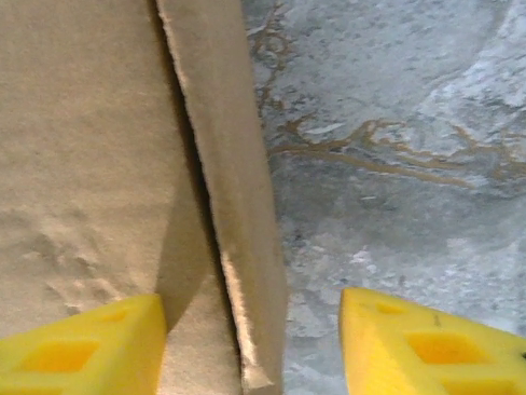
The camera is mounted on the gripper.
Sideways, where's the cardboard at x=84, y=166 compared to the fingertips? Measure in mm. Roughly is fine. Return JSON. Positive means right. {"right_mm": -37}
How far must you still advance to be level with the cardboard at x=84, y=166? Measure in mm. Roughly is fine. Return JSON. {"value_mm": 14}
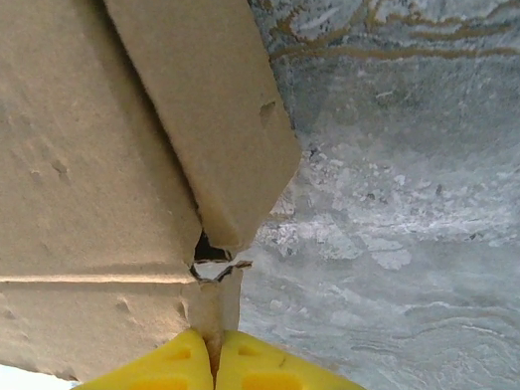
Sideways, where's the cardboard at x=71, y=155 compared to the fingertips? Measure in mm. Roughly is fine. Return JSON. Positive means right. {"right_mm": -30}
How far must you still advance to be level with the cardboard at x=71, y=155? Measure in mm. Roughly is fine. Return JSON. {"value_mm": 9}
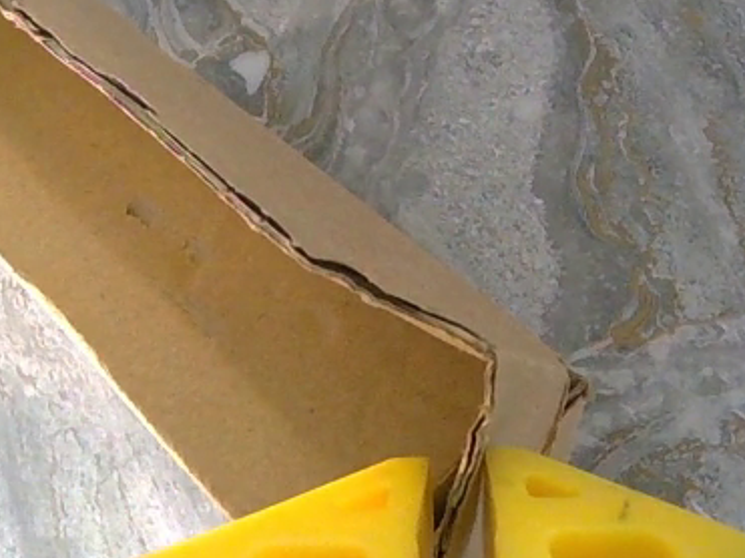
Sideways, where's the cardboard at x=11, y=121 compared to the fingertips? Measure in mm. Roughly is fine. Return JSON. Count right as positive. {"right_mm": -90}
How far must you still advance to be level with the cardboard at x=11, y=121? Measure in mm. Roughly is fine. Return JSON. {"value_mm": 81}
